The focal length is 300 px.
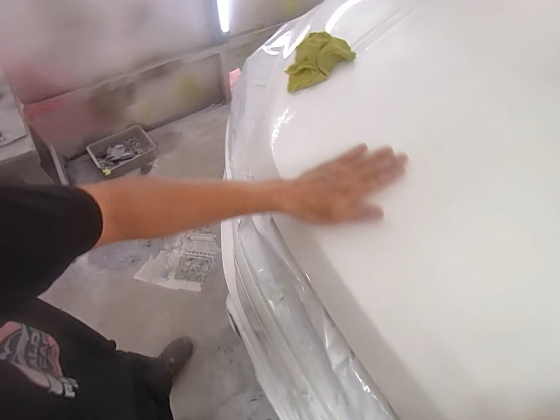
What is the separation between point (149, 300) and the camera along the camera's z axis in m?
1.524

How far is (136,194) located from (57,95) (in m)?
1.746

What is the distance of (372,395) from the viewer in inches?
15.10

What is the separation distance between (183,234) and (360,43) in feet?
4.532

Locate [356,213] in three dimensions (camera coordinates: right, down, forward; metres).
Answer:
(0.107, 0.005, 0.413)

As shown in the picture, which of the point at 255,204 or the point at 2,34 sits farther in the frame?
the point at 2,34

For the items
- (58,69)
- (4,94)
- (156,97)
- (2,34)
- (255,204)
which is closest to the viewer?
(255,204)

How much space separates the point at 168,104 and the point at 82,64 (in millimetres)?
609

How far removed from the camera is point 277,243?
50.5 cm

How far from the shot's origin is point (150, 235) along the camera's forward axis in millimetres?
402

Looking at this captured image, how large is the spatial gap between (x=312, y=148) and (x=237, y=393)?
1.157 meters

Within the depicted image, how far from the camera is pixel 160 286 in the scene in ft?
5.108

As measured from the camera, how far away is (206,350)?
4.588ft

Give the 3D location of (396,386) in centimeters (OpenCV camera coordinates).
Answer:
(14.4, 21.9, 36.8)

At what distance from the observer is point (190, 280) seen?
1589 millimetres

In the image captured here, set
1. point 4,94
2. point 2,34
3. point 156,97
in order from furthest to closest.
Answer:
1. point 156,97
2. point 2,34
3. point 4,94

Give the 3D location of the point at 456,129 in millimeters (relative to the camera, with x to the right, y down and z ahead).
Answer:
(408, -187, 684)

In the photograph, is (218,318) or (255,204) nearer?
(255,204)

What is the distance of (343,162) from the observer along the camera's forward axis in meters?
0.447

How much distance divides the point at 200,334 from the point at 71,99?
1485mm

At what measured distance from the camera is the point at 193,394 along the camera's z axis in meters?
1.346

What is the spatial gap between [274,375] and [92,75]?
180.2 cm

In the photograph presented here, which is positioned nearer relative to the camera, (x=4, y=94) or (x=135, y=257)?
(x=4, y=94)
